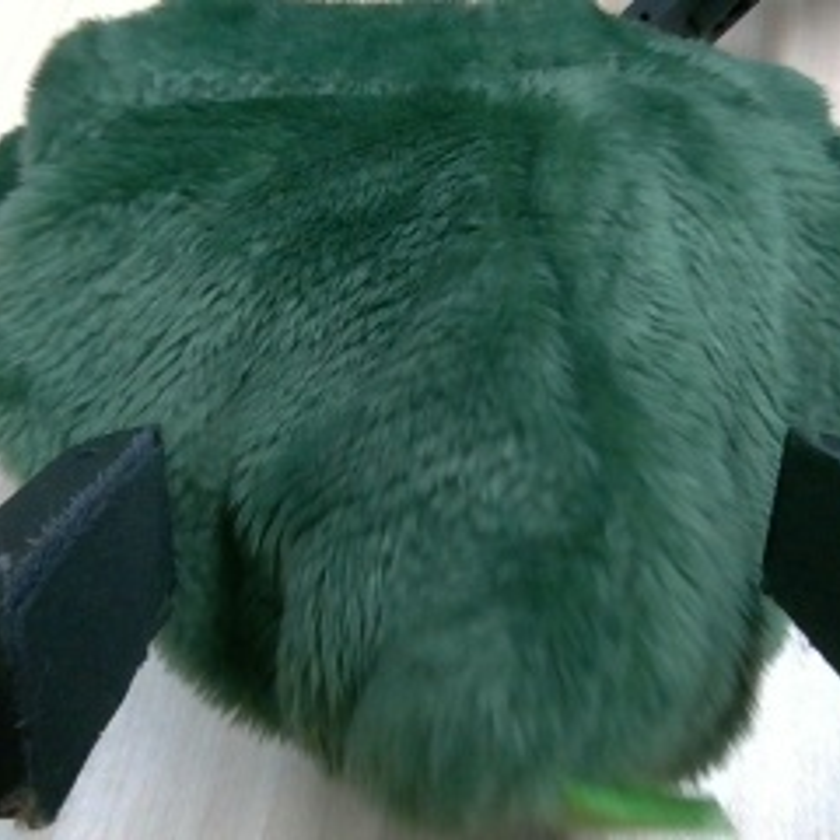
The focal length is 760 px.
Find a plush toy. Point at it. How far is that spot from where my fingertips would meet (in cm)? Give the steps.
Where the fingertips would meet: at (467, 470), depth ≈ 11.4 cm
Plush toy: at (470, 253), depth ≈ 9.9 cm
Forward = object depth − fingertip depth = 9.9 − 11.4 = -1.5 cm
Right of the fingertips ≈ -0.1 cm
Down from the fingertips ≈ -2.9 cm
Total distance = √(forward² + right² + down²) = √((-1.5)² + (-0.1)² + (-2.9)²) = 3.3 cm
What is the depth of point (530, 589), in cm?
8.6
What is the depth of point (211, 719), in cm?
13.8
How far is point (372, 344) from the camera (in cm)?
9.7
